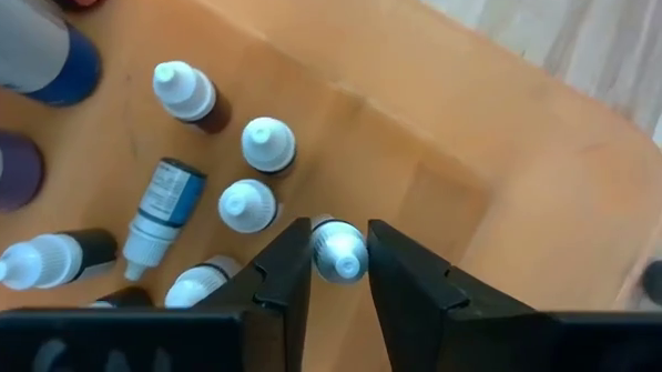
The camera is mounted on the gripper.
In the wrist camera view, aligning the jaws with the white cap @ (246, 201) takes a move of 2.9 centimeters left and 1.3 centimeters up.
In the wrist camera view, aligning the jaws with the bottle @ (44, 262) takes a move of 9.4 centimeters left and 0.8 centimeters down.
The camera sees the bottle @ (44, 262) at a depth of 11.1 centimeters.
